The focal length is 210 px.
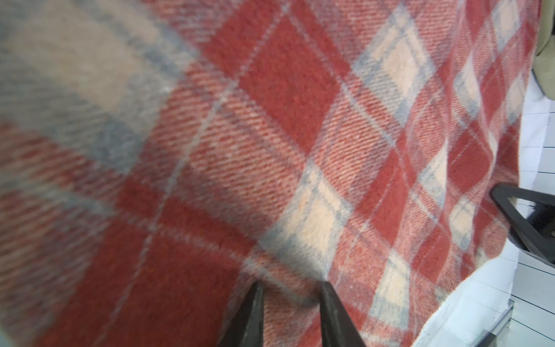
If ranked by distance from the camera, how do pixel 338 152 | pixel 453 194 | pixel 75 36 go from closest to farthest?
pixel 75 36 → pixel 338 152 → pixel 453 194

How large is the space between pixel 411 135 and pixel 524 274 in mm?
687

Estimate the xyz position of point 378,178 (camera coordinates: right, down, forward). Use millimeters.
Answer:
(53, 2, 106)

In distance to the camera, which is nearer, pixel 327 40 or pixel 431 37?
pixel 327 40

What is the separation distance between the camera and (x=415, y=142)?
11.9 cm

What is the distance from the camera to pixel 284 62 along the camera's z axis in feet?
0.23

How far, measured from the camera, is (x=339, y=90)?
0.275ft

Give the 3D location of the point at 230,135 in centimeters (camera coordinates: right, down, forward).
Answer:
(-1.5, -1.2, 6.8)

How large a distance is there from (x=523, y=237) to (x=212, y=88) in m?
0.34

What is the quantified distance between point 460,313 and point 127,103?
0.42 m

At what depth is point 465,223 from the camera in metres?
0.20

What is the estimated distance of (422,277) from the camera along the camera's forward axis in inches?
6.50

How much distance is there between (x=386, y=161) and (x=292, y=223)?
0.06 metres

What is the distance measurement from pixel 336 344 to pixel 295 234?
3.6 centimetres

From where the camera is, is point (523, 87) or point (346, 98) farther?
point (523, 87)

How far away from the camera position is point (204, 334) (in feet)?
0.25

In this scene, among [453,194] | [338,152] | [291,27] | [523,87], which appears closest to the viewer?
[291,27]

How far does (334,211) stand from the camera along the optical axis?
97 millimetres

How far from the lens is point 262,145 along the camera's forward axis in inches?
2.89

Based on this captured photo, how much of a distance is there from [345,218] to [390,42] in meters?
0.08

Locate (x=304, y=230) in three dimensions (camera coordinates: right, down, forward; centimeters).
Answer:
(1.2, 2.3, 8.8)

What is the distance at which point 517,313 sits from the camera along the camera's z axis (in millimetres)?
479

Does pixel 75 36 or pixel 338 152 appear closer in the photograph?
pixel 75 36
